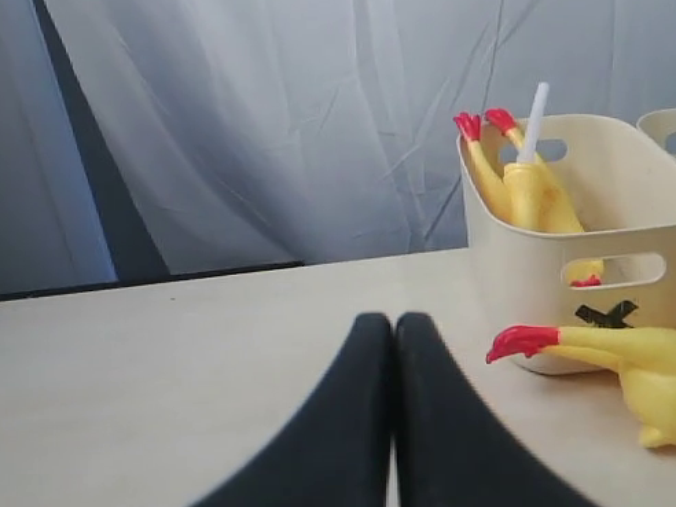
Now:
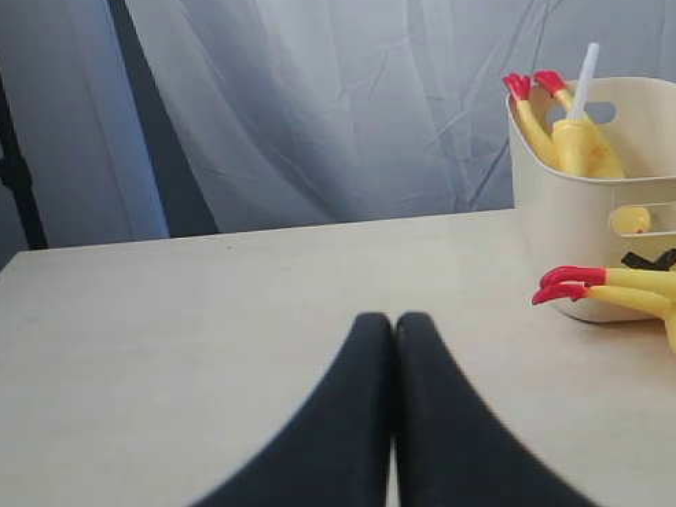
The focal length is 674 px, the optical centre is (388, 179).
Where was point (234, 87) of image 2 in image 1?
[179, 123]
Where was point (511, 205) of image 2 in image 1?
[466, 243]
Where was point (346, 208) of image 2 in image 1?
[301, 243]
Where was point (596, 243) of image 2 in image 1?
[549, 298]
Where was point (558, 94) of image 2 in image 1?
[509, 132]
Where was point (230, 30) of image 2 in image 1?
[172, 66]
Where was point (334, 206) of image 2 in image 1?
[288, 242]
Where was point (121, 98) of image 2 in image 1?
[60, 133]
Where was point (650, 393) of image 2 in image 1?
[607, 453]
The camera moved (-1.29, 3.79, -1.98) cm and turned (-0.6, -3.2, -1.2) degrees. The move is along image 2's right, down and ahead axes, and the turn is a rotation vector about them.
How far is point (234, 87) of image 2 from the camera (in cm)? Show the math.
Match in image 1: (179, 123)
Lens distortion: small
Without the rotation = (179, 123) rotated by (0.6, 3.2, 1.2) degrees = (221, 113)
Parallax in y = 113 - 87 = 26 px
Pixels from centre = 113 - 179 = -66 px
Depth = (focal length * move down - pixels from centre * move ahead) / parallax = (674 * 3.79 - (-66) * (-1.98)) / 26 = (2554.46 - 130.68) / 26 = 2423.78 / 26 = 93.2 cm
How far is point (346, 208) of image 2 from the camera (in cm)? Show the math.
Match in image 1: (301, 243)
Lens distortion: small
Without the rotation = (301, 243) rotated by (0.6, 3.2, 1.2) degrees = (338, 234)
Parallax in y = 234 - 208 = 26 px
Pixels from centre = 234 - 179 = 55 px
Depth = (focal length * move down - pixels from centre * move ahead) / parallax = (674 * 3.79 - 55 * (-1.98)) / 26 = (2554.46 - (-108.9)) / 26 = 2663.36 / 26 = 102.4 cm
